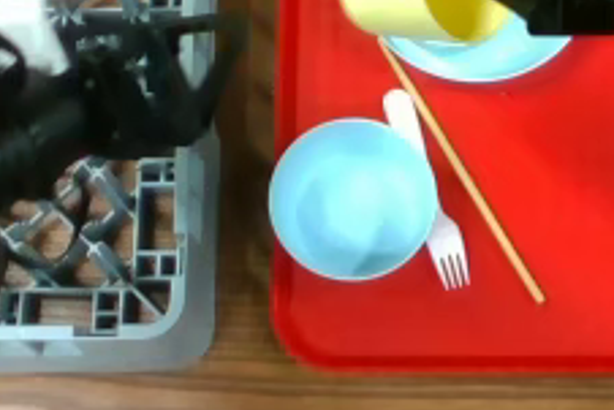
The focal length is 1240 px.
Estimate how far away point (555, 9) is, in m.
0.620
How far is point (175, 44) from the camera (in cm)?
63.5
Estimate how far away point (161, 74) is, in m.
0.629
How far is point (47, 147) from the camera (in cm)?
63.2
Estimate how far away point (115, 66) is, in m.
0.631
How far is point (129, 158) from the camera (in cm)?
65.3
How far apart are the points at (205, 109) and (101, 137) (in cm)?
5.8
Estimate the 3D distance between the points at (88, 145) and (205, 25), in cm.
8.8
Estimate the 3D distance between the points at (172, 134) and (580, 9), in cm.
22.1
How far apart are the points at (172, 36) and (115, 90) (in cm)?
4.0
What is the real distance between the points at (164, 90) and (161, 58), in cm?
1.7
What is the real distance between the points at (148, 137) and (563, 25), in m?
0.222
